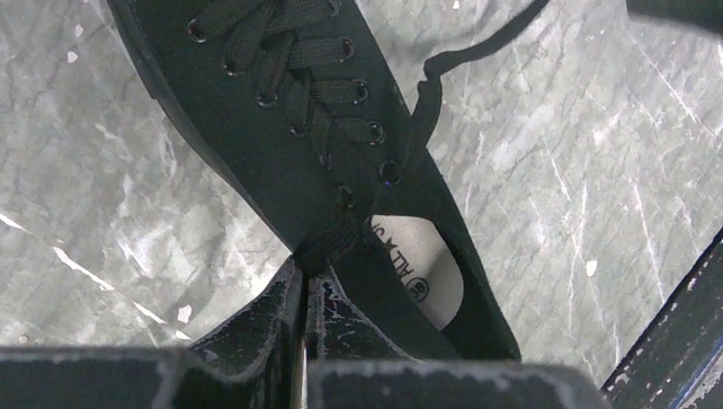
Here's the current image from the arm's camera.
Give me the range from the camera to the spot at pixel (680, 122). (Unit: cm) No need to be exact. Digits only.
32
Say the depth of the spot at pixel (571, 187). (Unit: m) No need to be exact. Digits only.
0.29
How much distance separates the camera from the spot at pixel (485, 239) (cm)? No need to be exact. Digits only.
28
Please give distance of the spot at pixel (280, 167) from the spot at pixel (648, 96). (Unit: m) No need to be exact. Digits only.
0.24
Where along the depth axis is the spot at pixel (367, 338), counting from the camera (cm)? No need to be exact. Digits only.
8
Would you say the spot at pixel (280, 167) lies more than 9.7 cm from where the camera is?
yes
